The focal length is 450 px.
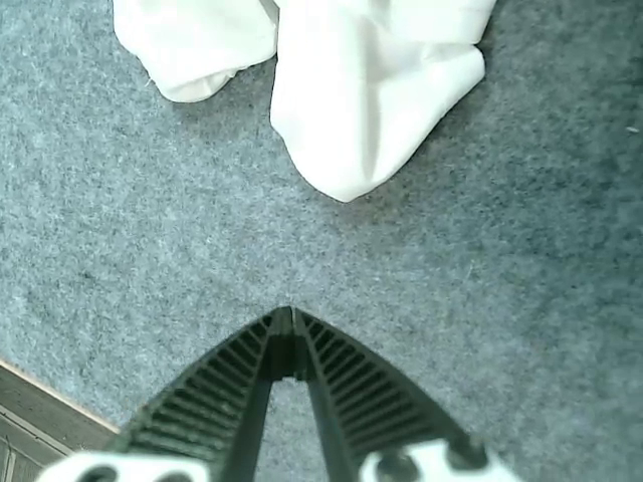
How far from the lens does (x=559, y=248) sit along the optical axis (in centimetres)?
17.3

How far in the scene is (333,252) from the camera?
7.99 inches

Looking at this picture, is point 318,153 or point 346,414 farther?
point 318,153

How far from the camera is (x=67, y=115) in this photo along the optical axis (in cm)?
24.3

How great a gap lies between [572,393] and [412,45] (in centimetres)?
14.6

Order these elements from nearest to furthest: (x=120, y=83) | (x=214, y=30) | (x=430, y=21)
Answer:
1. (x=430, y=21)
2. (x=214, y=30)
3. (x=120, y=83)

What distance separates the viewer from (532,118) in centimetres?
17.1

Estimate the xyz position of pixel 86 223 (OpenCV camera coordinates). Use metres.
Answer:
(-0.127, -0.010, 0.247)

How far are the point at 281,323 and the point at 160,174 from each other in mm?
137

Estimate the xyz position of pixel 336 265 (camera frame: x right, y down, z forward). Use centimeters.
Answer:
(0.7, 1.0, 20.3)

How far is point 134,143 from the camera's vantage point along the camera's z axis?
0.759 ft

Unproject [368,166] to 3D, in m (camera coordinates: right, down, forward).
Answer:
(0.018, -0.029, 0.171)

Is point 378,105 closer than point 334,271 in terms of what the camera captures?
Yes

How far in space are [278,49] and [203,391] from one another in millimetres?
125

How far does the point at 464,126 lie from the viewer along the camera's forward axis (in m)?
0.179

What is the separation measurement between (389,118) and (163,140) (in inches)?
4.64

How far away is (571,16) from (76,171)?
0.240 metres

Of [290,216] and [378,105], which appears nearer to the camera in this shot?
[378,105]

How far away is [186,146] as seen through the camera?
0.727 feet

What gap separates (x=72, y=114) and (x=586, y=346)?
266mm

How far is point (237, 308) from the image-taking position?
222 mm

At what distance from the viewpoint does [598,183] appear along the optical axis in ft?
0.545

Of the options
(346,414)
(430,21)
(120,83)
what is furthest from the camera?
(120,83)
